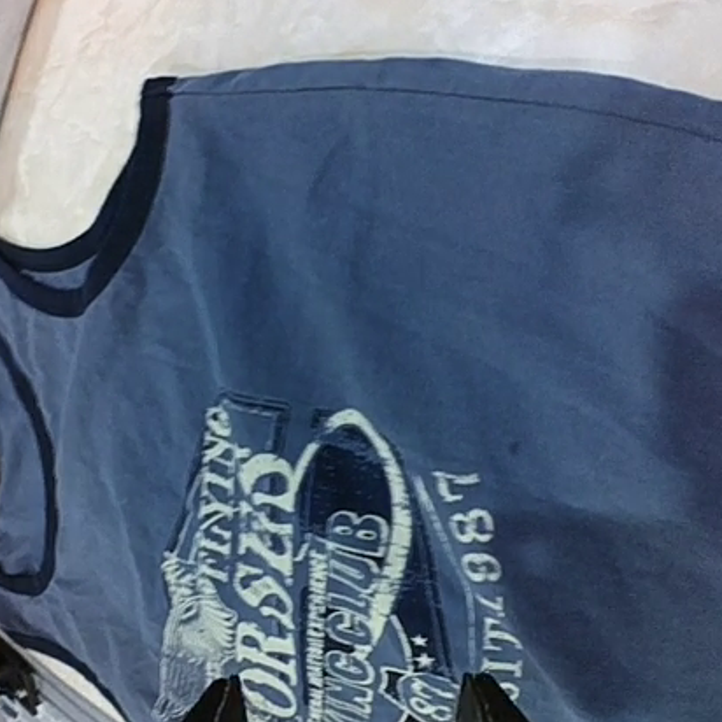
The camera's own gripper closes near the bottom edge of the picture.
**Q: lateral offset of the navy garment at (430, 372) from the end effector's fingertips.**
3.1 centimeters right.

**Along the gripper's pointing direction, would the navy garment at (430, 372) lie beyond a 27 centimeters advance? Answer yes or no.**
No.

